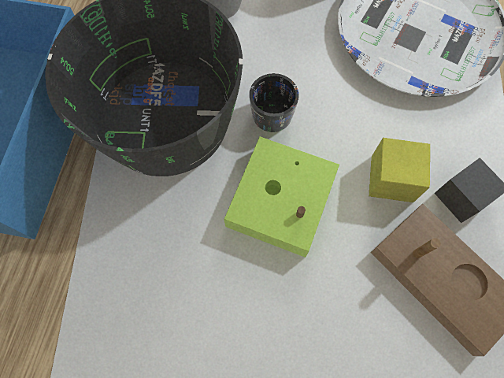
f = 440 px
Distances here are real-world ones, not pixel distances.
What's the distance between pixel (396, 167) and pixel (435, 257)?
About 8.9 cm.
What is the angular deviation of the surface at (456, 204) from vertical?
About 0 deg.
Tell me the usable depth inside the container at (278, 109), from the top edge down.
About 3.8 cm.
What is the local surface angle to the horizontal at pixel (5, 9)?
About 90 deg.
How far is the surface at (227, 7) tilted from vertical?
About 6 deg.
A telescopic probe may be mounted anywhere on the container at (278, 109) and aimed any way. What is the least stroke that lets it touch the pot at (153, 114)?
About 1.4 cm.
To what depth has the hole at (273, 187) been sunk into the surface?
About 1.4 cm.
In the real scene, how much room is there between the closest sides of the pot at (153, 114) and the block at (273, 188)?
About 3.3 cm.
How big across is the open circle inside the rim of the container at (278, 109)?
About 4.4 cm.
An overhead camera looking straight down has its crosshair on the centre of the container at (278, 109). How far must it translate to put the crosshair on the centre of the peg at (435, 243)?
About 20.4 cm.
